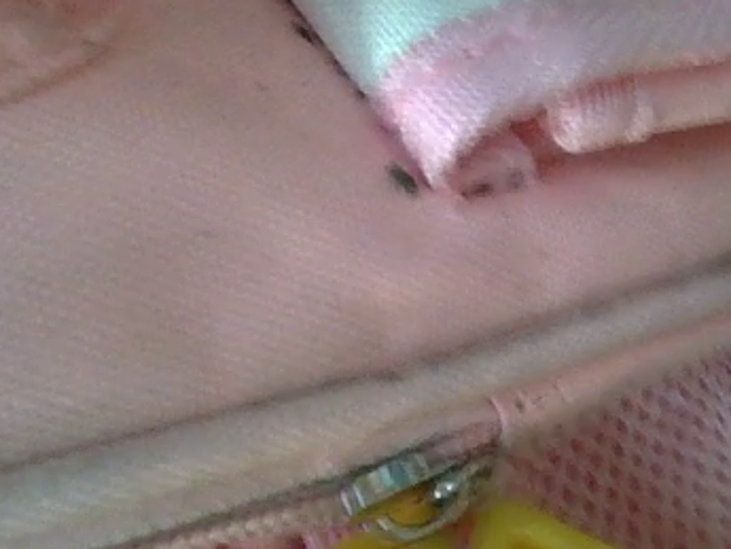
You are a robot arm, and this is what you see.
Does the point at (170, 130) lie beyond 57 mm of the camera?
Yep.
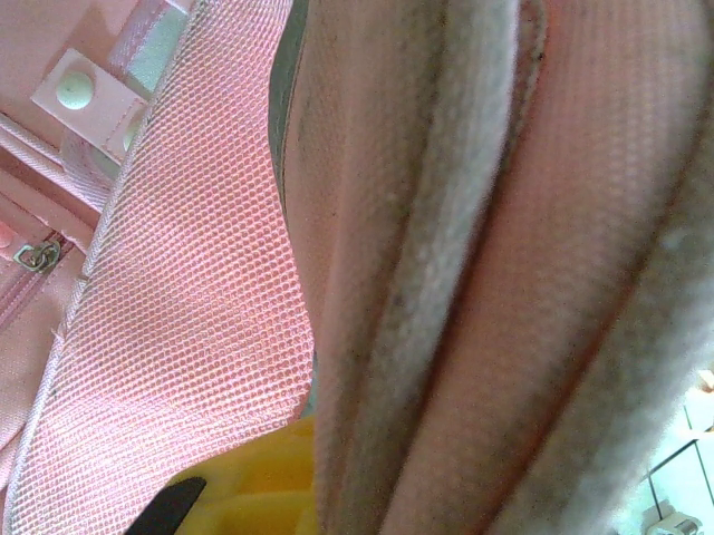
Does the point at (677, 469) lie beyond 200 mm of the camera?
Yep.
